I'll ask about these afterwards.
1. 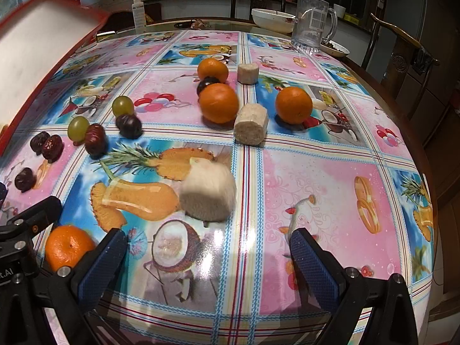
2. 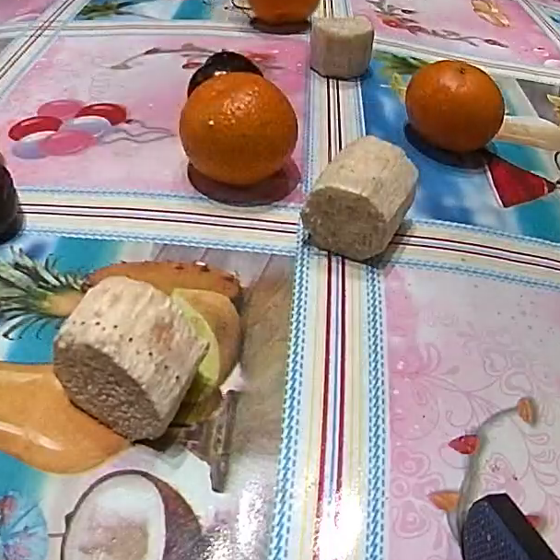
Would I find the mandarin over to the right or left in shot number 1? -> left
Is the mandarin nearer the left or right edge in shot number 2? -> right
